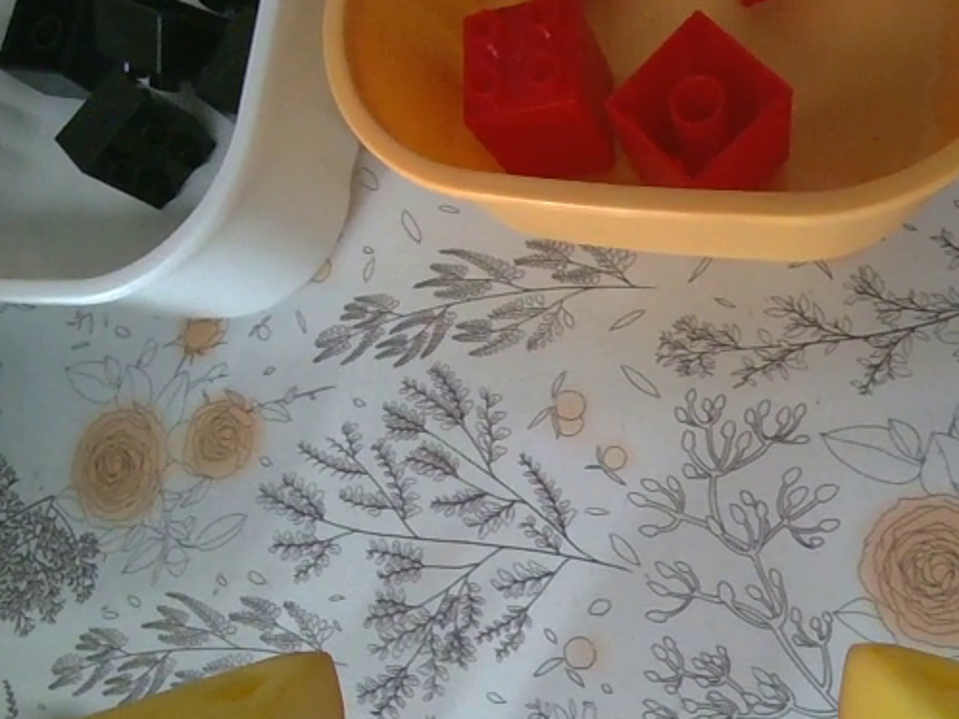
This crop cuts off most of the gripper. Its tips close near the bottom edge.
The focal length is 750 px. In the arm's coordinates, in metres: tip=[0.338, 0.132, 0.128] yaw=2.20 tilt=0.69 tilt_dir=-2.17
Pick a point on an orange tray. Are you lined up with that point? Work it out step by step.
Orange tray: pixel (915, 50)
Going straight down, the gripper lands at: (701, 615)
Error right in the image ~ 0.068 m
Error up in the image ~ 0.151 m
Image right, in the arm's axes = (cos(yaw), sin(yaw)) = (cos(2.20), sin(2.20)) = (-0.589, 0.808)
Image up, in the arm's axes = (-sin(yaw), cos(yaw)) = (-0.808, -0.589)
Move = error right * image right + error up * image up = 0.068 * (-0.589, 0.808) + 0.151 * (-0.808, -0.589) = (-0.162, -0.034) m
New position = tip + move = (0.338, 0.132) + (-0.162, -0.034) = (0.176, 0.098) m
Distance to move = sqrt((-0.162)**2 + (-0.034)**2) = 0.166 m
Lined up (within 0.02 m)? 0.166 >= 0.02, so no
